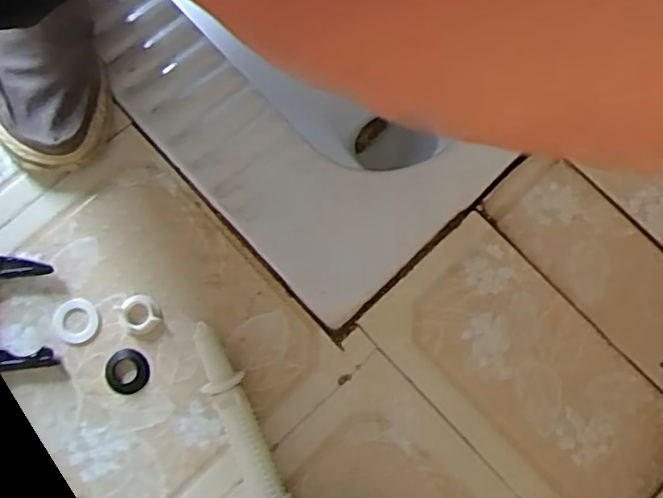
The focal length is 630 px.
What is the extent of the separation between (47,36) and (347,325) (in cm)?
36.7

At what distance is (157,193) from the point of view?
556 mm

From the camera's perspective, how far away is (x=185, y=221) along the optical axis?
557 mm

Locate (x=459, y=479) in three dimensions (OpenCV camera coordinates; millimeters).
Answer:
(104, 187, 511)

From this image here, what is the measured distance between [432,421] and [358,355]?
0.268 feet

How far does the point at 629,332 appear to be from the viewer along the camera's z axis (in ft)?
1.805

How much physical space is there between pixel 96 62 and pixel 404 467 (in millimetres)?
448

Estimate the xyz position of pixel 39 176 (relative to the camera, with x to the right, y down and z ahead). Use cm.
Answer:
(-25.8, -6.4, 55.5)

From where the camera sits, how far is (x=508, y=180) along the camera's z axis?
0.577 metres

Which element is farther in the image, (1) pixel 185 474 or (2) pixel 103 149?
(2) pixel 103 149

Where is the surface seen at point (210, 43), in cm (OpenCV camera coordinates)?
(-11.9, -20.1, 61.5)

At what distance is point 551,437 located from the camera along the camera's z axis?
52.3cm

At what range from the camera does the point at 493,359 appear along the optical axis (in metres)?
0.537

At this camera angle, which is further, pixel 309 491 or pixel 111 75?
pixel 111 75

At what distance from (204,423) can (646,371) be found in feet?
1.240

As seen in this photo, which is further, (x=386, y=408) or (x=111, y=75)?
(x=111, y=75)

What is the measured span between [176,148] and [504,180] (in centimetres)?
30.1

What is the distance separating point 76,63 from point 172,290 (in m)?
0.224

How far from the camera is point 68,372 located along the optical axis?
0.517m

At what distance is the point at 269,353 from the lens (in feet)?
1.754

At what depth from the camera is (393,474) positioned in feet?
1.674
